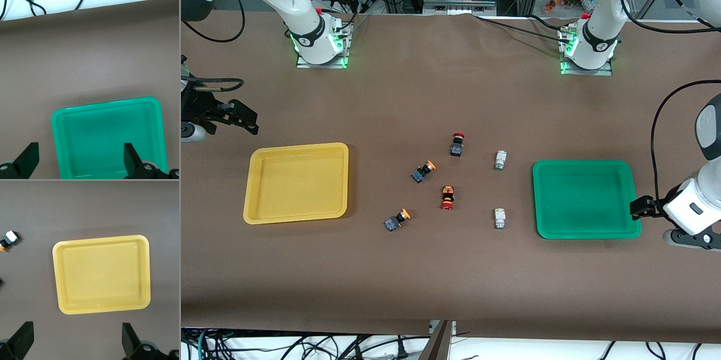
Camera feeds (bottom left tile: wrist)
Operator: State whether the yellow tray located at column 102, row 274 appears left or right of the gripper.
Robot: right
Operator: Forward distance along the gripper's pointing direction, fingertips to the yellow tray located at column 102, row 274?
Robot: 0.396 metres
